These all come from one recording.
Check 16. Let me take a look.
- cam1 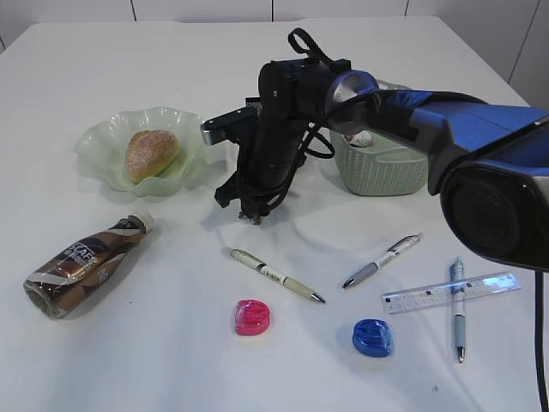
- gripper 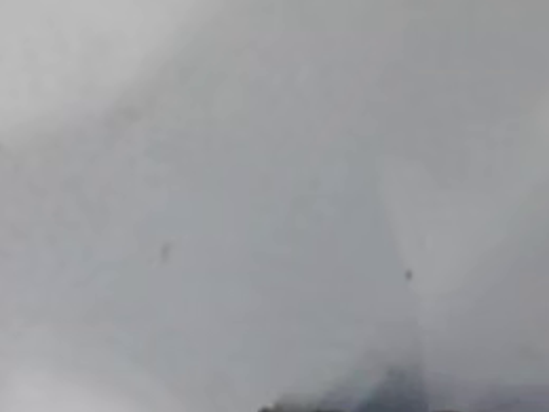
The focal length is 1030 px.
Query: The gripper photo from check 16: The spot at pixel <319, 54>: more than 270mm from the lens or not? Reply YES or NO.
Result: NO
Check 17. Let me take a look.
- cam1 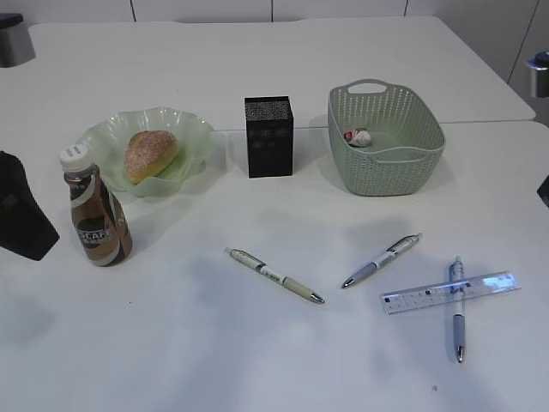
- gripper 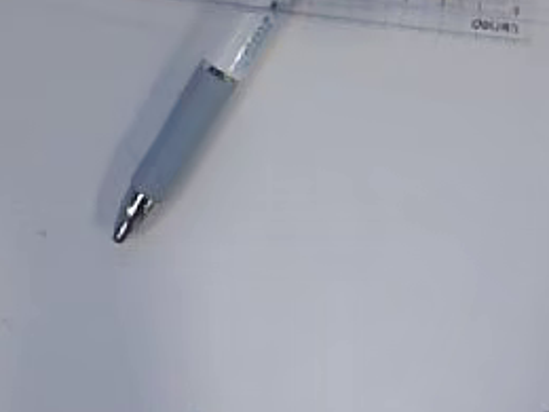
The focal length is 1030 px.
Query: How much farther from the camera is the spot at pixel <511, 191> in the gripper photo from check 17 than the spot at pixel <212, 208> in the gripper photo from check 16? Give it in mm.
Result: 164mm
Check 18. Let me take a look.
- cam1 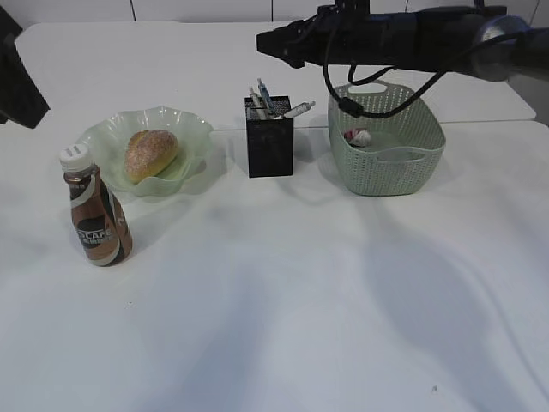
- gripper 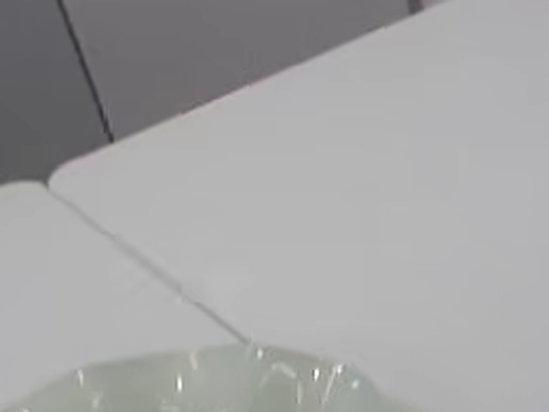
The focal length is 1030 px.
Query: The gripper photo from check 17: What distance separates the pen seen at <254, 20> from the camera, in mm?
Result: 284mm
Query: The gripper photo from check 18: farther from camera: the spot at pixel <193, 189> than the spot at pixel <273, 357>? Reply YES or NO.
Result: YES
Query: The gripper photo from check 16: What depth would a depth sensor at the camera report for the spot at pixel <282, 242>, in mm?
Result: 132mm
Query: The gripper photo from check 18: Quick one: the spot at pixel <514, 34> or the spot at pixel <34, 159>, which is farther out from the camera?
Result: the spot at pixel <34, 159>
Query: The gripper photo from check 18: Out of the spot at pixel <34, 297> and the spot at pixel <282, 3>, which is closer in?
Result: the spot at pixel <34, 297>
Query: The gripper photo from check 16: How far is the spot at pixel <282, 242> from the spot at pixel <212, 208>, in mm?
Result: 10mm
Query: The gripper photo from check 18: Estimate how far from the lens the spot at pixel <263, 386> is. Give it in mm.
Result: 432mm
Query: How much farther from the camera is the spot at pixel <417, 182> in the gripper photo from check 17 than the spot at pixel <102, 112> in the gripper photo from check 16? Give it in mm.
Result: 161mm
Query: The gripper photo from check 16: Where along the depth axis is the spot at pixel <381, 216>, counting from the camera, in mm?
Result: 130mm
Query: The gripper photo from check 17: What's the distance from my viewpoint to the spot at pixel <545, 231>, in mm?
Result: 299mm
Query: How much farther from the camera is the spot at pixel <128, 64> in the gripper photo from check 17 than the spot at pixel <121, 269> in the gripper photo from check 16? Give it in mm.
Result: 158mm
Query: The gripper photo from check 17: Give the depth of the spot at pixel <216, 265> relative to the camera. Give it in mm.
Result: 301mm
